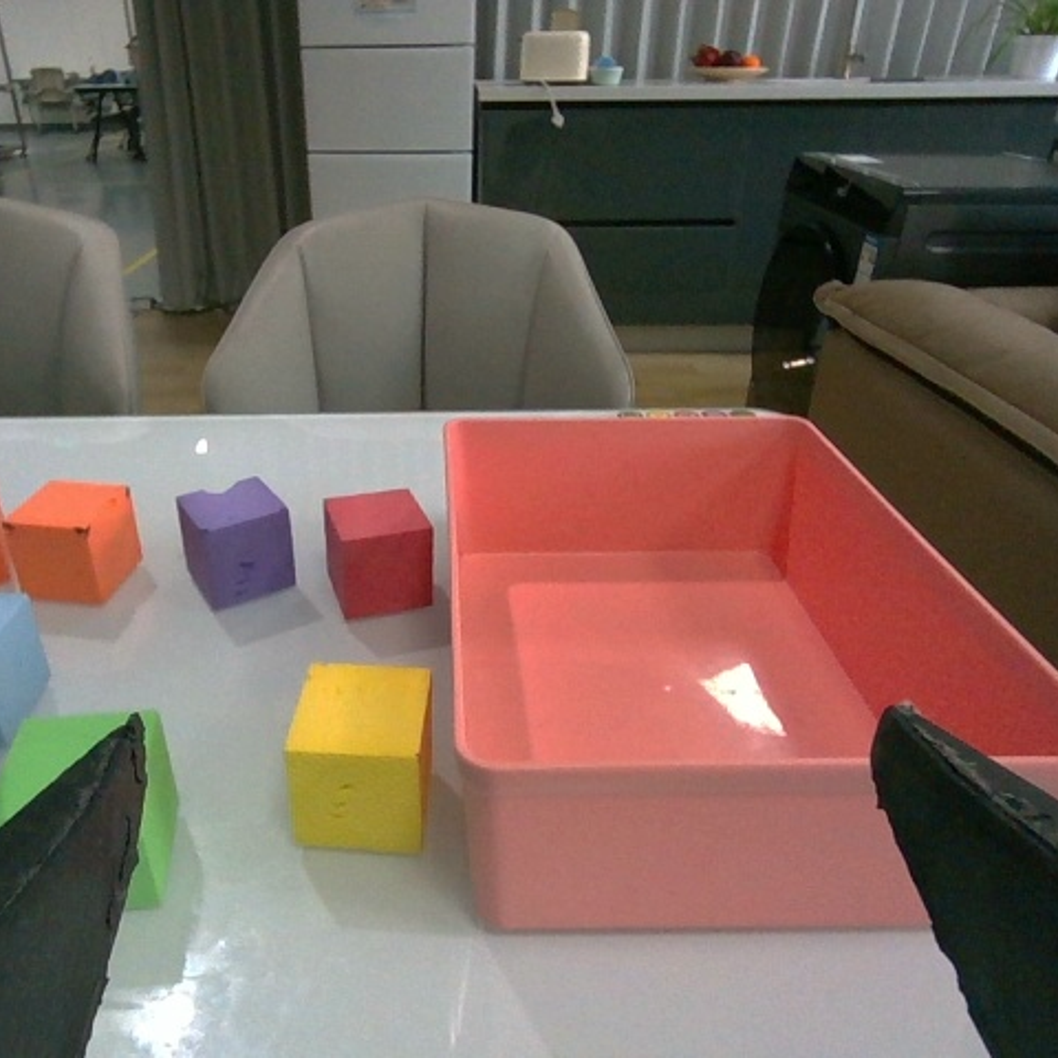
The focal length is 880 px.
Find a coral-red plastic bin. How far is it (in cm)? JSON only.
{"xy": [697, 607], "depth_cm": 57.5}
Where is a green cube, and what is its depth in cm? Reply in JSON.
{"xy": [51, 743], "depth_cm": 38.1}
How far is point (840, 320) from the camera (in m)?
1.591
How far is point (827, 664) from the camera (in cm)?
52.2
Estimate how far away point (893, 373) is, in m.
1.445
